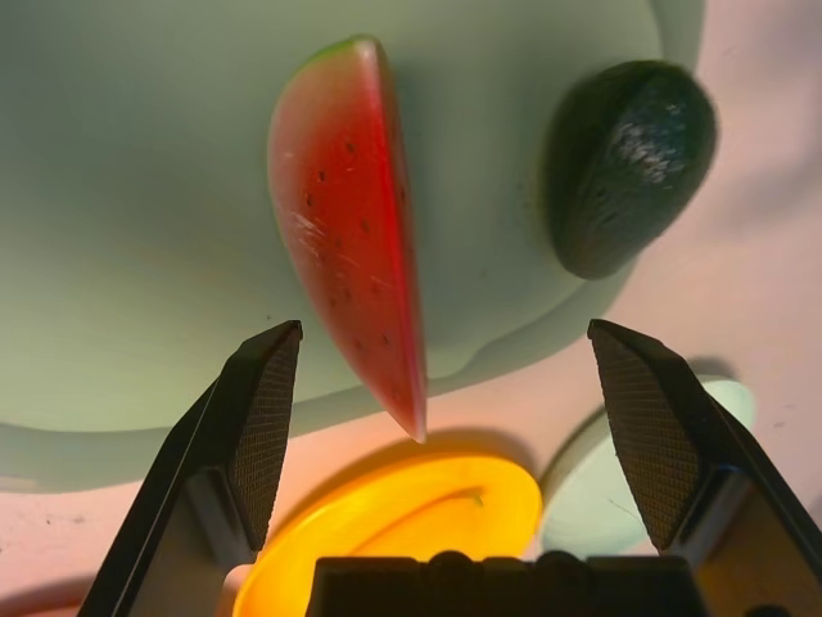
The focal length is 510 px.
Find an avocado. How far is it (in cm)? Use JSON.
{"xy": [632, 135], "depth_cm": 17.3}
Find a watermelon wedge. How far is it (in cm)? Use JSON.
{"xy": [338, 179], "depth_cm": 14.3}
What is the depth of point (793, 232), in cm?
31.8
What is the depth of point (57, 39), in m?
0.14
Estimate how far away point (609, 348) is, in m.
0.12
